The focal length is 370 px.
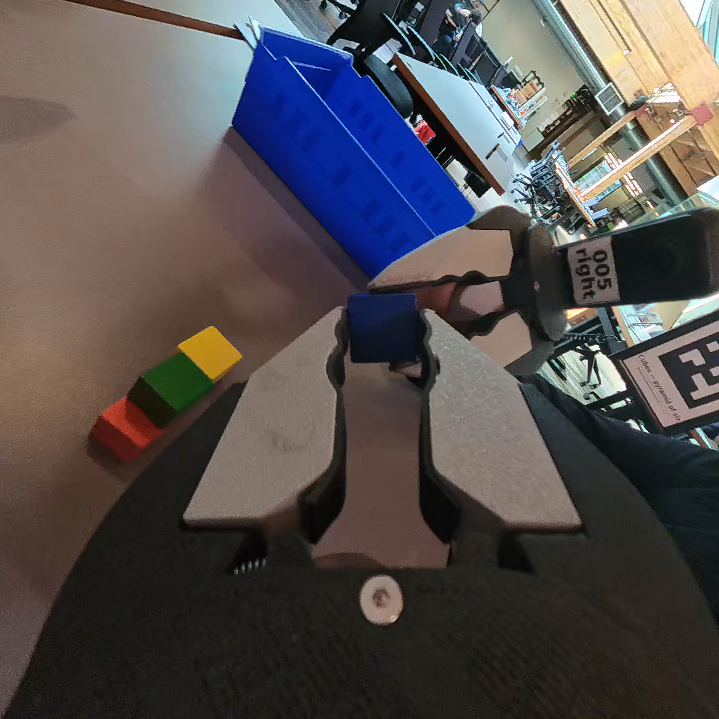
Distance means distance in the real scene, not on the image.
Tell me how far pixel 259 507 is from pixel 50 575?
168mm

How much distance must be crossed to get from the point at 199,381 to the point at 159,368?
19mm

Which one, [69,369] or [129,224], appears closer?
[69,369]

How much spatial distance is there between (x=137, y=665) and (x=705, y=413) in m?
1.15

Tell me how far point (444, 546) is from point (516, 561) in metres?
0.29

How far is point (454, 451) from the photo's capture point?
75 mm

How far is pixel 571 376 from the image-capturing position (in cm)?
336.8

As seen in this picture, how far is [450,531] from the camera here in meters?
0.07

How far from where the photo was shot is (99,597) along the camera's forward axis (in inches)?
2.27

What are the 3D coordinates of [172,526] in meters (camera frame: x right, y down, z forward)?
(-0.031, 0.028, 0.066)

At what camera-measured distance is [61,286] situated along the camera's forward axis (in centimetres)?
22.7

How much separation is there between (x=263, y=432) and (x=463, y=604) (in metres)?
0.05

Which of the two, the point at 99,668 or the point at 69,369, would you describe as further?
the point at 69,369

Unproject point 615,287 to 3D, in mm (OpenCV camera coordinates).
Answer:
(154, -43, 204)

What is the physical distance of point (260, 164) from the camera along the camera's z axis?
41.4 cm

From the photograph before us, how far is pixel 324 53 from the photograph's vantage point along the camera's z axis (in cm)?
44.4

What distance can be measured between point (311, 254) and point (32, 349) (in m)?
0.25

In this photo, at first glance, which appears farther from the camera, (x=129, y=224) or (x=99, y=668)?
(x=129, y=224)

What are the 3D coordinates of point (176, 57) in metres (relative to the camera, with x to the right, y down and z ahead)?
(-0.199, -0.336, 0.408)

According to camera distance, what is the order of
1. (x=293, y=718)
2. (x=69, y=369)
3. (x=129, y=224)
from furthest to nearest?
(x=129, y=224), (x=69, y=369), (x=293, y=718)

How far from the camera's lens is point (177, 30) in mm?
435

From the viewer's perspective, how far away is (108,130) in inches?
11.86

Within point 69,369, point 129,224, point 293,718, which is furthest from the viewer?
point 129,224
